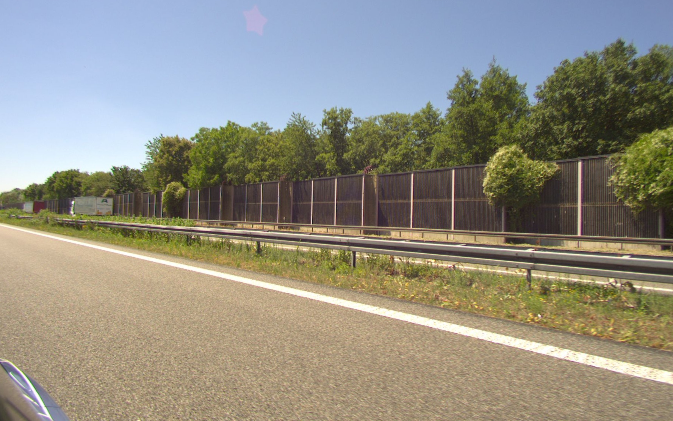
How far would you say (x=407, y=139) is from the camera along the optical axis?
3444 cm

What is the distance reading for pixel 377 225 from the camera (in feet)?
114

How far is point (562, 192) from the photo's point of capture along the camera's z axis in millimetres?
24258

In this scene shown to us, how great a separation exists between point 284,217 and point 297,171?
5.34m

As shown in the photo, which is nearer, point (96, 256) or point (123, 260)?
point (123, 260)

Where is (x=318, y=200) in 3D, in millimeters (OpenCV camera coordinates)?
(-1923, -1019, 39158)

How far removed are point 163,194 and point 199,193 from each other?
8878mm

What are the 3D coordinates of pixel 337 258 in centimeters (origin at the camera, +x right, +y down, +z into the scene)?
(1, 140, 1148)

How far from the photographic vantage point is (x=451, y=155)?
31647 mm

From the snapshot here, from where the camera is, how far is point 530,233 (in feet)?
84.7

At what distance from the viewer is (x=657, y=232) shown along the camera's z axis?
66.6 feet

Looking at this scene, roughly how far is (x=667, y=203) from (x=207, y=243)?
73.7 ft

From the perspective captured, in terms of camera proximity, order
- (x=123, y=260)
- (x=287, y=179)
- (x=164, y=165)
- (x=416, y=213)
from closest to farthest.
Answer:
(x=123, y=260)
(x=416, y=213)
(x=287, y=179)
(x=164, y=165)

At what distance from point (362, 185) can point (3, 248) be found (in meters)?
24.9

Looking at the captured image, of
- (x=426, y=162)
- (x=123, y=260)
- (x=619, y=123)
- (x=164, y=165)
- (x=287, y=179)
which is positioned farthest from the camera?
(x=164, y=165)

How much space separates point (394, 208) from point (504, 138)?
10299 millimetres

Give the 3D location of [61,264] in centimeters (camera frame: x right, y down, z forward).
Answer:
(-732, 141, 1006)

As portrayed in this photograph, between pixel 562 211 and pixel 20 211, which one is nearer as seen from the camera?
pixel 562 211

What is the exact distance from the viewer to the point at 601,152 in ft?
77.7

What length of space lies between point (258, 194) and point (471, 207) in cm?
2655

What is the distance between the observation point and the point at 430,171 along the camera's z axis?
35.4 meters

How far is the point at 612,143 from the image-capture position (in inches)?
925

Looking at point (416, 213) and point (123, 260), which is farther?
point (416, 213)
